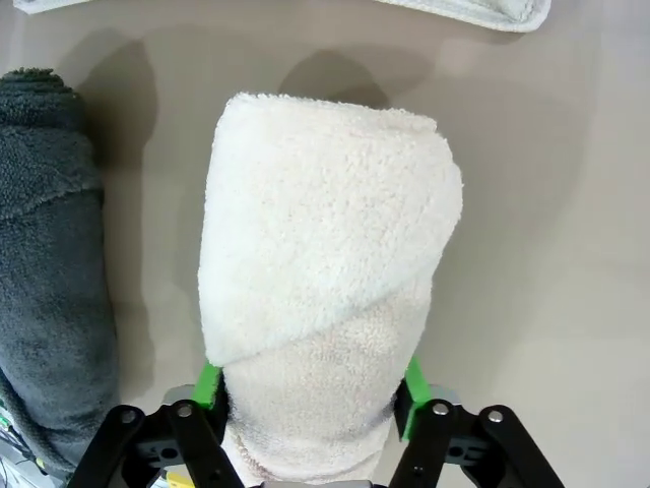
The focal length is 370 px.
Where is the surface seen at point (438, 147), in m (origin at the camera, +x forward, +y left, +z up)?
(0.084, -0.027, 0.025)

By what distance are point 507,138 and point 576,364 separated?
12.8 cm

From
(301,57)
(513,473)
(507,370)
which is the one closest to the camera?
(513,473)

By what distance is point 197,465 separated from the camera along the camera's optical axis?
0.234ft

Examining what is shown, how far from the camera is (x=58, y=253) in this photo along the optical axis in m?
0.114

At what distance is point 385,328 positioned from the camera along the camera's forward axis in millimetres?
95

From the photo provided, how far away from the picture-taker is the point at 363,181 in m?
0.082

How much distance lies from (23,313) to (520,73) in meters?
0.218

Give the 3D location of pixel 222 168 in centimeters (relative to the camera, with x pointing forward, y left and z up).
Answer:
(8.9, 2.6, 2.1)

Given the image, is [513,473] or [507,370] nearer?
[513,473]

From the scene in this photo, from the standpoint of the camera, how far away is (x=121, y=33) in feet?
0.424

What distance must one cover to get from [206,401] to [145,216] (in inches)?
3.98

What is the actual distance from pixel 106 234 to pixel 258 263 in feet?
0.408

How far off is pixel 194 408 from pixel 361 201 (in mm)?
71

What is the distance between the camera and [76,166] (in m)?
0.114

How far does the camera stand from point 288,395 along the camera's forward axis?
10.2cm

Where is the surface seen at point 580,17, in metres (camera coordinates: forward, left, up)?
(0.103, -0.105, 0.096)

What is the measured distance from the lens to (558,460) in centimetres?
19.1

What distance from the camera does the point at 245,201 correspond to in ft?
0.287

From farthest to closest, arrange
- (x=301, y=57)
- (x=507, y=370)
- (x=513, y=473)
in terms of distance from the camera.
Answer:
(x=507, y=370) → (x=301, y=57) → (x=513, y=473)

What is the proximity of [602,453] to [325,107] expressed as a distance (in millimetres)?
294

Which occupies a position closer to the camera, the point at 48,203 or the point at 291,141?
the point at 291,141
